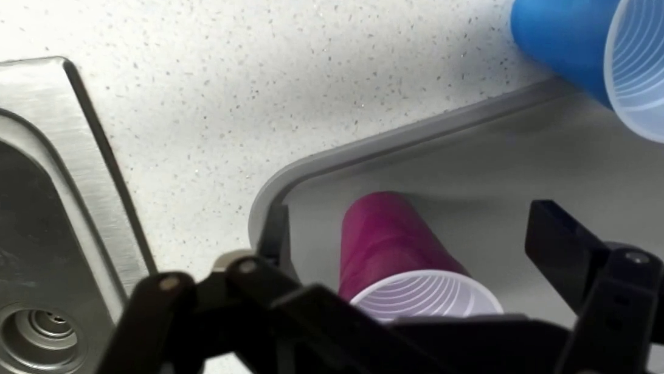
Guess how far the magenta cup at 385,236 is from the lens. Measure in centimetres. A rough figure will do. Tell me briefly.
Close to 26 cm.

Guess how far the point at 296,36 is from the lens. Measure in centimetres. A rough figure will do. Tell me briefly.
Close to 28 cm.

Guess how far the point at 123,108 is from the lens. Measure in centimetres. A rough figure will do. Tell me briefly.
Close to 29 cm.

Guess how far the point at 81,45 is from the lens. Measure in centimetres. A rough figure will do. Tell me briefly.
Close to 27 cm.

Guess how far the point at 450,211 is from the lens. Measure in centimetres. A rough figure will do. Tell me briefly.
Close to 34 cm.

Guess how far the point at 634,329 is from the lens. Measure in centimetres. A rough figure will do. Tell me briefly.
Close to 9 cm.

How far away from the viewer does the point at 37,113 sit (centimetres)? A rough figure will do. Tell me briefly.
Maybe 28 cm.

